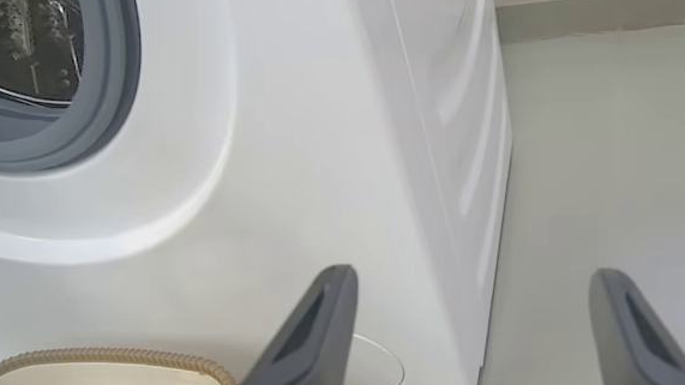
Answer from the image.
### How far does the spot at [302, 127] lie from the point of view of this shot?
0.350 metres

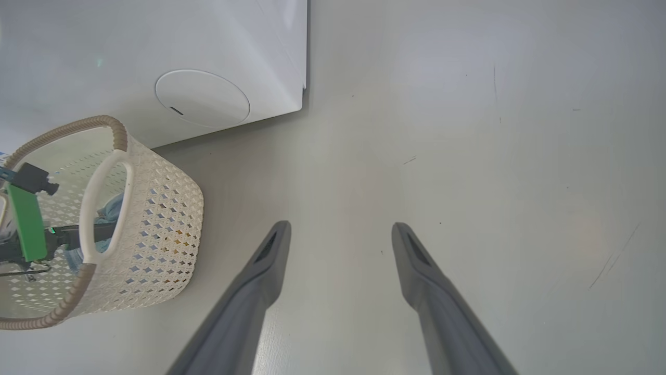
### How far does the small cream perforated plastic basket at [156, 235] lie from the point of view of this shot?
0.274 metres

